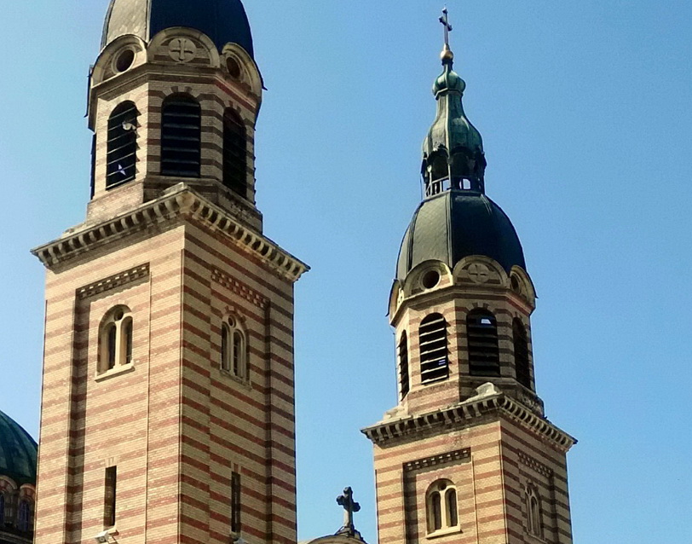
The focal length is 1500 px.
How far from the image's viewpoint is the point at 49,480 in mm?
34108

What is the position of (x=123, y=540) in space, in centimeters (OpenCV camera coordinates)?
(-484, 586, 3225)

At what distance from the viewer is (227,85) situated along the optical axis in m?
38.3

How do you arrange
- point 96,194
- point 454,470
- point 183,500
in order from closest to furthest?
point 183,500 < point 96,194 < point 454,470

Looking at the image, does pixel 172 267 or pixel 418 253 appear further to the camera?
pixel 418 253

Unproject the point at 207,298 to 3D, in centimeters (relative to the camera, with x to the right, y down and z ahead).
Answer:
(-323, 60, 3495)

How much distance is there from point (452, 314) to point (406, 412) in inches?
133

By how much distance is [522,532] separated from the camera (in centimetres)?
4493

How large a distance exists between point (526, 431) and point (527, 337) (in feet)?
11.4

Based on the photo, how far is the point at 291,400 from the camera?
3674 cm

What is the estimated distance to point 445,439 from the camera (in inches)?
1817

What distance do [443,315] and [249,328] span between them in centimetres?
1224

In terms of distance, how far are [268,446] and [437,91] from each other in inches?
843

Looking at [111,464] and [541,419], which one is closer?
[111,464]

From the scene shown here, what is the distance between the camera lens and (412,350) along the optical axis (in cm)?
4808

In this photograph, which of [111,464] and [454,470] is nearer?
[111,464]

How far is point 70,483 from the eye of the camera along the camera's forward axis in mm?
33816

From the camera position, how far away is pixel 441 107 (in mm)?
53164

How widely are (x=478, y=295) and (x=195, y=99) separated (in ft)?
44.9

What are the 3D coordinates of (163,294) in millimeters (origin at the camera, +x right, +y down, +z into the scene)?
(-4205, 511, 34411)

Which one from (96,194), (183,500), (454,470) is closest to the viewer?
(183,500)

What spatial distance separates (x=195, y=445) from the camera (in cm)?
3276

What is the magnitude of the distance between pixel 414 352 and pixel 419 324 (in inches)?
35.7
